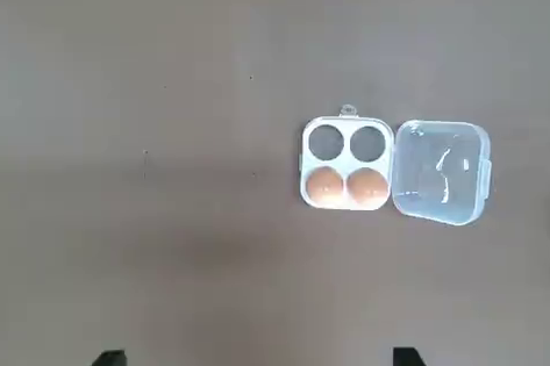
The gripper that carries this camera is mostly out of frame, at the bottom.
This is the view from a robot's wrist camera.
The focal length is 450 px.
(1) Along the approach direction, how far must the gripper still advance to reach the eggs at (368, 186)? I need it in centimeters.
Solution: The eggs at (368, 186) is 35.5 cm ahead.
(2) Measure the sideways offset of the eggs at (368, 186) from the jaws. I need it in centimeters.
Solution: 9.6 cm to the right, more or less.
